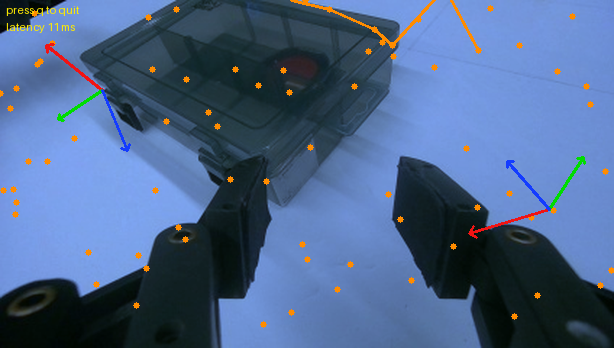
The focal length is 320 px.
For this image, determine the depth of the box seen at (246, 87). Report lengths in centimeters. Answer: about 24.1 cm
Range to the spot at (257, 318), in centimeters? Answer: about 15.1 cm
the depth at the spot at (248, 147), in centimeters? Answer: about 15.1 cm
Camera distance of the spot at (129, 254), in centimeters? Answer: about 18.4 cm
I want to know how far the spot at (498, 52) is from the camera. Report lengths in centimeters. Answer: about 23.5 cm
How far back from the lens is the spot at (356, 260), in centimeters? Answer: about 16.0 cm
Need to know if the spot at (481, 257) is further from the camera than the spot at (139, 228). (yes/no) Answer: no
